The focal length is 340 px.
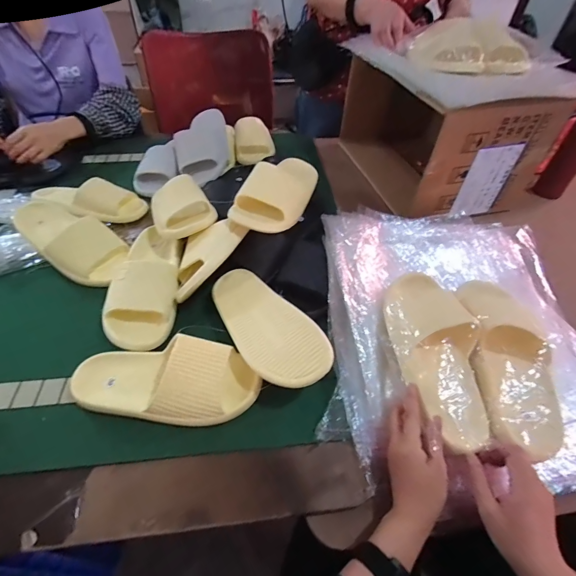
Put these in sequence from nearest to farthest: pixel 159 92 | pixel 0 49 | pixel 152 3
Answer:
pixel 0 49 < pixel 159 92 < pixel 152 3

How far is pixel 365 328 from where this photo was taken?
19.49 inches

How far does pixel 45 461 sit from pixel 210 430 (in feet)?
0.647

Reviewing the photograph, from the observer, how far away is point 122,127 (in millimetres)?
911

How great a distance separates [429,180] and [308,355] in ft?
1.445

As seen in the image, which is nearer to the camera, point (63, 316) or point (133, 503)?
point (133, 503)

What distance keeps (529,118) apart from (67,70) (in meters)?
1.095

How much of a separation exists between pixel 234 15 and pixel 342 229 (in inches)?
77.43

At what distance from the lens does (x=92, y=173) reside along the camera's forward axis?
0.851m

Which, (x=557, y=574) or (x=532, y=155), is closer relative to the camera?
(x=557, y=574)

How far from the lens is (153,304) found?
0.546 metres

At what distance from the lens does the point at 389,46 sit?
0.695m

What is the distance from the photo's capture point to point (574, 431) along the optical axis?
432 millimetres

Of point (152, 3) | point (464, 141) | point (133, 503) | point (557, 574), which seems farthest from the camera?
point (152, 3)

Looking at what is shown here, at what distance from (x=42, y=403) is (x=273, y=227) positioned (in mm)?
413

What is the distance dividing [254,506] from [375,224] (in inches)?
17.90

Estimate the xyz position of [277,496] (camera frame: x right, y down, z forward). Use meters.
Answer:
(-0.012, 0.245, 0.401)

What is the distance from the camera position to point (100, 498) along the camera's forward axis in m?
0.394

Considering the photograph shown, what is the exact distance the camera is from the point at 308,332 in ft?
1.517

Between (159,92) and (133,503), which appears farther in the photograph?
(159,92)

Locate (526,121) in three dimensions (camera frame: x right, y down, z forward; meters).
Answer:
(0.422, -0.296, 0.608)

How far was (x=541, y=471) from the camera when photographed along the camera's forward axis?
41.8 cm

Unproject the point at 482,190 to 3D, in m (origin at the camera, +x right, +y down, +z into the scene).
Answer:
(0.402, -0.202, 0.707)
